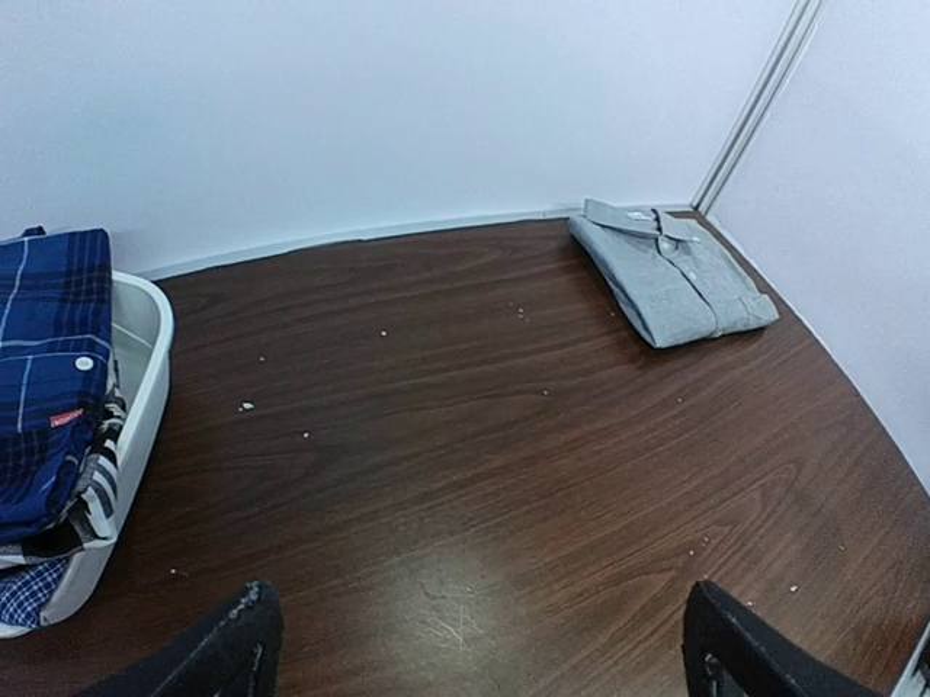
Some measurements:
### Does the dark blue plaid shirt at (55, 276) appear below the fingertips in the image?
No.

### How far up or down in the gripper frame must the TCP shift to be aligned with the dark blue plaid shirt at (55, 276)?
Up by 3.5 centimeters.

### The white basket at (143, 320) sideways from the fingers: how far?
Left by 26.8 centimeters.

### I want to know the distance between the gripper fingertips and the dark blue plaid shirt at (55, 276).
About 38.9 centimeters.

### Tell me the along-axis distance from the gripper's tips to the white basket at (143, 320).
About 24.3 centimeters.

